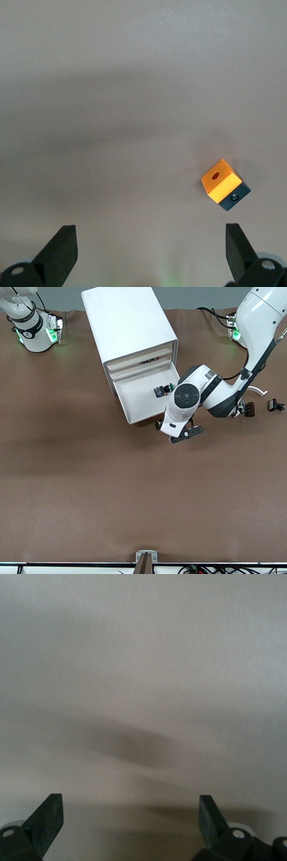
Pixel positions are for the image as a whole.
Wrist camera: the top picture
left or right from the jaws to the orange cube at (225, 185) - right
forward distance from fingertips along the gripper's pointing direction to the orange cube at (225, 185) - 35.7 centimeters
